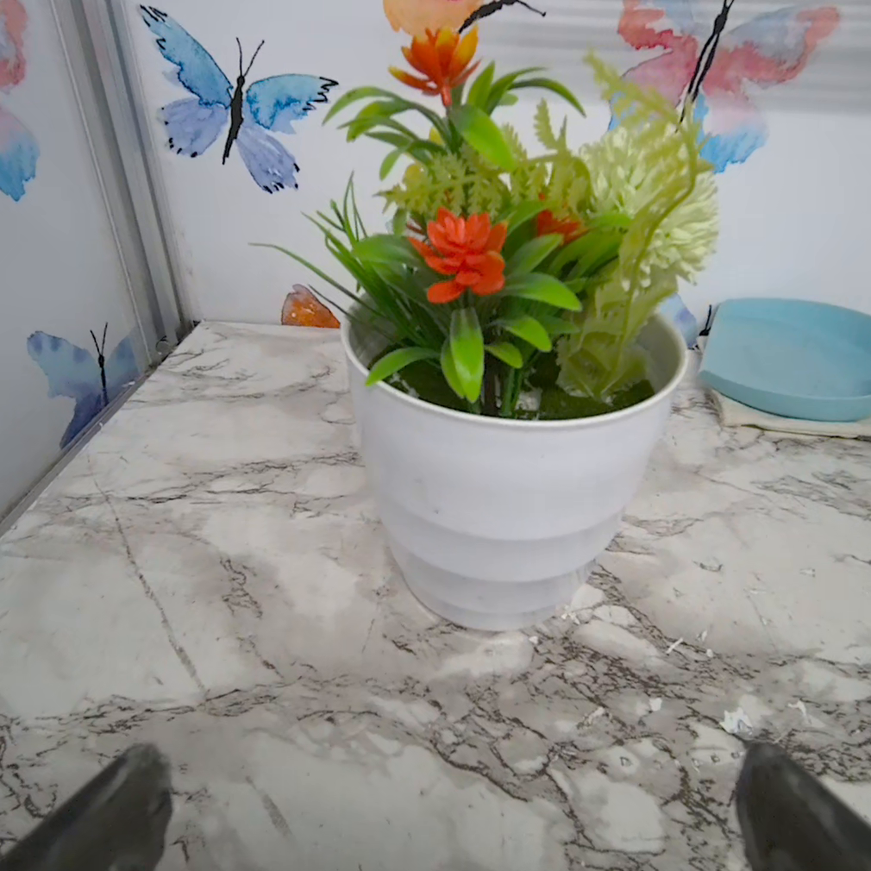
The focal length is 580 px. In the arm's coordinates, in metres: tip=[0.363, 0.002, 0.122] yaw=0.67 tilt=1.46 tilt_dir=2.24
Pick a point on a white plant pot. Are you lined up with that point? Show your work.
White plant pot: at (500, 498)
Spot straight below the gripper: below the image
Gap right in the image ≈ 0.019 m
Gap up in the image ≈ 0.093 m
Image right, in the arm's axes = (cos(yaw), sin(yaw)) = (cos(0.67), sin(0.67)) = (0.784, 0.621)
Image up, in the arm's axes = (-sin(yaw), cos(yaw)) = (-0.621, 0.784)
Move = gap right × image right + gap up × image up = 0.019 × (0.784, 0.621) + 0.093 × (-0.621, 0.784) = (-0.043, 0.085) m
Target = tip + move = (0.363, 0.002) + (-0.043, 0.085) = (0.320, 0.087) m
Distance to move = √((-0.043)² + 0.085²) = 0.095 m
Lined up (within 0.02 m)? 0.095 ≥ 0.02, so no
